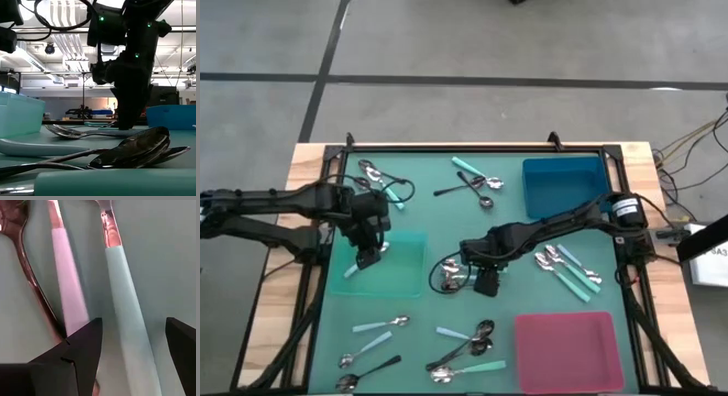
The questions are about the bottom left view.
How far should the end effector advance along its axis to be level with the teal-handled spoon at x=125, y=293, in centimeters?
0.9 cm

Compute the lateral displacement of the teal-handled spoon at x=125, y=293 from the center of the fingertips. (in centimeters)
0.8 cm to the left

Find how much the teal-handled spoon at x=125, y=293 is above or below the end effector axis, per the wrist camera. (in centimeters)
2.0 cm up

